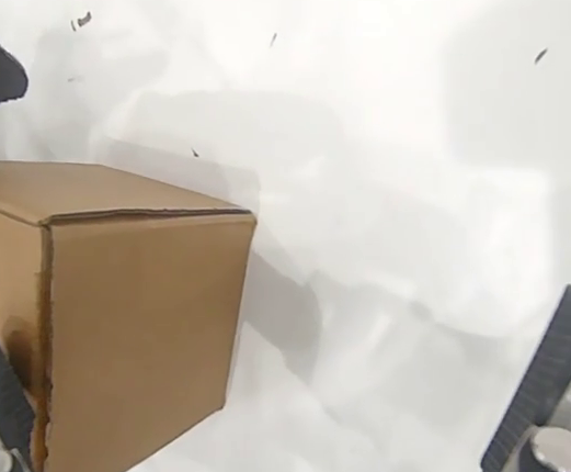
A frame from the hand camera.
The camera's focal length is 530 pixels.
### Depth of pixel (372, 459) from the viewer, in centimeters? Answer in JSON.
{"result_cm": 16}

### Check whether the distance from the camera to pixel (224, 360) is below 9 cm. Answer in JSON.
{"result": false}

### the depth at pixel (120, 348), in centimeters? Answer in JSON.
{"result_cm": 13}

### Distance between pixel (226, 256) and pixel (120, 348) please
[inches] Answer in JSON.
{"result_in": 2}

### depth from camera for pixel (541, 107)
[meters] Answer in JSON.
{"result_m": 0.13}

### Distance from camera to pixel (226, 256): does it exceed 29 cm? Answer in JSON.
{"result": false}

